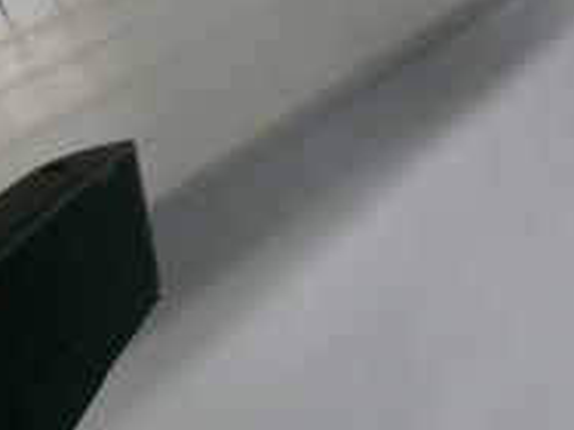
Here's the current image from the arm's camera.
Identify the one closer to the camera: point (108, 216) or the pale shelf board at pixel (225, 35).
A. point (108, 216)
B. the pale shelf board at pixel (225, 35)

A

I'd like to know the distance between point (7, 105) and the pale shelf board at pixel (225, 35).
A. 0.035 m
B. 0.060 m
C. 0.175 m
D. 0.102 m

D

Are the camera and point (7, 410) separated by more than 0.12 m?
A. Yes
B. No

B

